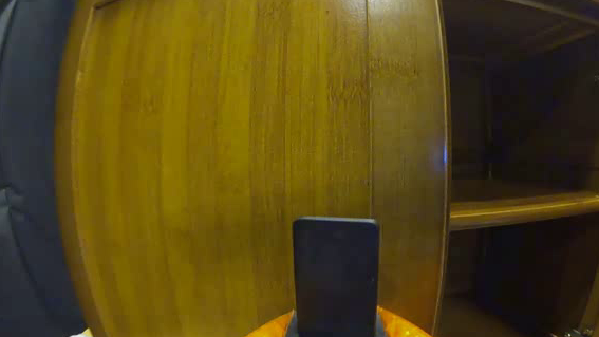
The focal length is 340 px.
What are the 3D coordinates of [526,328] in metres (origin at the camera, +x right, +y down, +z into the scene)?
(0.367, 0.307, 0.407)

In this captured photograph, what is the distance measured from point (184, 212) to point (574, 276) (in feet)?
1.522

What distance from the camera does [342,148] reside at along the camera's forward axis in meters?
0.154

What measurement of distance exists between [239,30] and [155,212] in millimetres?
128

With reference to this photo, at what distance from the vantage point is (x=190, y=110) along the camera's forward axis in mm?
177

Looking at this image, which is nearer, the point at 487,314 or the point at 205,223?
the point at 205,223

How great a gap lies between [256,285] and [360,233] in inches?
3.33

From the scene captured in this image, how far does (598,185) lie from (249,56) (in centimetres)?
40.2

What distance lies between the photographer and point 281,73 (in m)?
0.160

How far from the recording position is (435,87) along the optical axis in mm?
133

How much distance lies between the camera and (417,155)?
0.454 feet

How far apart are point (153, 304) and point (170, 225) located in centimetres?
7.3

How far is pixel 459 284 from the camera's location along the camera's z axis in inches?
24.24

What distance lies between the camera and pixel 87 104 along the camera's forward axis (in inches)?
8.28

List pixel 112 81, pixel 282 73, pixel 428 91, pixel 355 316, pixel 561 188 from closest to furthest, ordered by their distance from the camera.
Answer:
pixel 355 316
pixel 428 91
pixel 282 73
pixel 112 81
pixel 561 188

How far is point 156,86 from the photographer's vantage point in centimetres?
18.6

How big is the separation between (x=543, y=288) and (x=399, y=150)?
0.455m

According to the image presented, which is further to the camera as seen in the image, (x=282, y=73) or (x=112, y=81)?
(x=112, y=81)

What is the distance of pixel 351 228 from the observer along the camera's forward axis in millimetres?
114

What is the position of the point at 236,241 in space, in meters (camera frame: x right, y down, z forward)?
(-0.034, 0.043, 0.171)

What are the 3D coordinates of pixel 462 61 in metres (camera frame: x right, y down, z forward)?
(0.303, -0.229, 0.554)

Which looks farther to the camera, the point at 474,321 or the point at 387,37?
the point at 474,321

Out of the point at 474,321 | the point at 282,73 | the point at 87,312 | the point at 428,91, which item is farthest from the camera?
the point at 474,321
